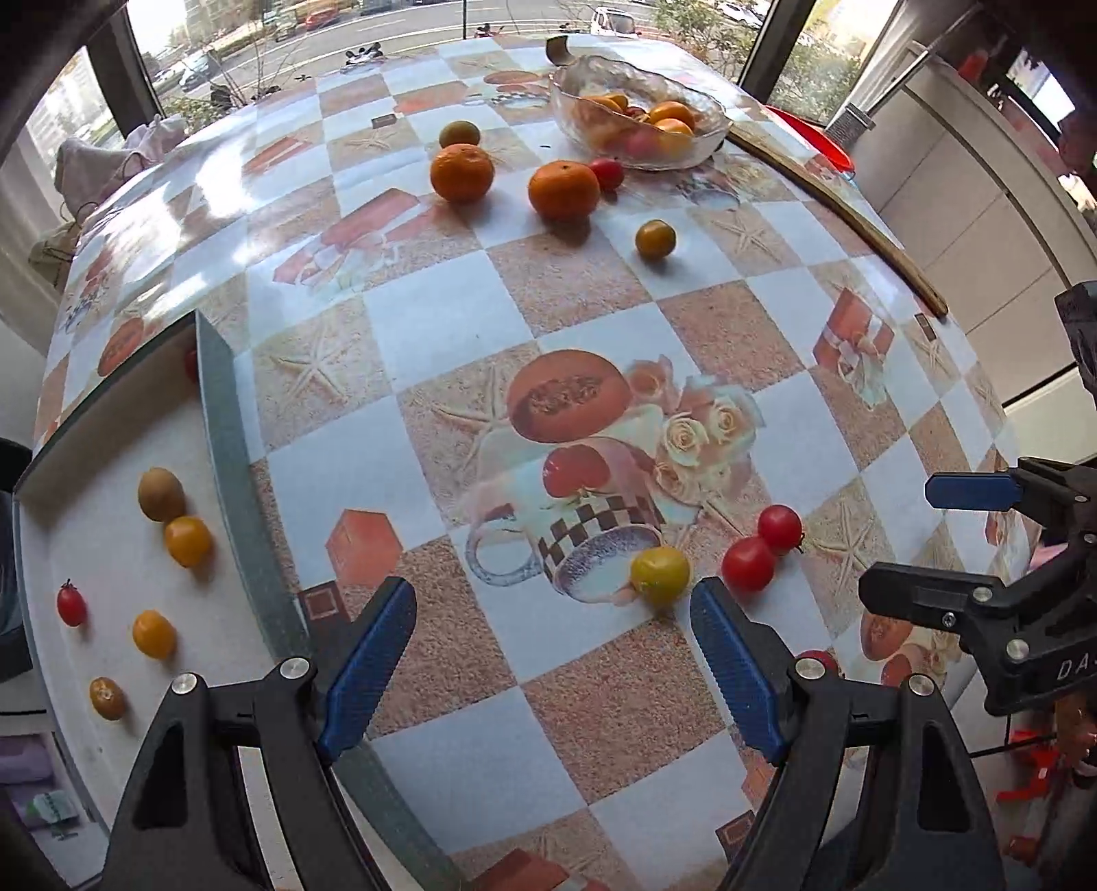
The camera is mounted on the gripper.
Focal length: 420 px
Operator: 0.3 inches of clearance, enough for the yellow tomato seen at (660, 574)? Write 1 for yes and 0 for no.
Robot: 0
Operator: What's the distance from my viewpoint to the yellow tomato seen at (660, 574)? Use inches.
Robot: 6
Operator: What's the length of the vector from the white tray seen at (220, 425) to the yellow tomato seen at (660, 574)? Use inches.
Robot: 7
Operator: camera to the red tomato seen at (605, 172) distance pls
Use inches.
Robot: 8
